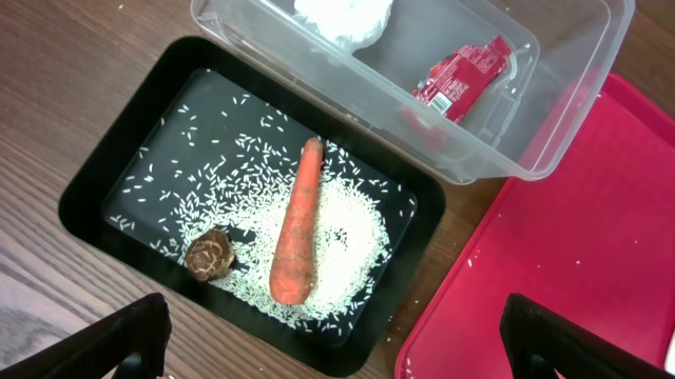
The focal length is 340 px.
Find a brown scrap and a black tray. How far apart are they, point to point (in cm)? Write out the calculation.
Brown scrap: pixel (211, 253), depth ~ 27.7 cm
Black tray: pixel (95, 179), depth ~ 26.9 cm
Difference in the image plane ~ 10.8 cm
Depth difference = 27.7 - 26.9 = 0.8 cm
Total distance = sqrt(difference in the image plane**2 + depth difference**2) = sqrt(10.8**2 + 0.8**2) = 10.8 cm
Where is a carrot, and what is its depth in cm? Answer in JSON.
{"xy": [300, 227], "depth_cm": 28.8}
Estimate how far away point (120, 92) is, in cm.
30.5
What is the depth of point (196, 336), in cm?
29.7
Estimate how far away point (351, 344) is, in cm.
30.1
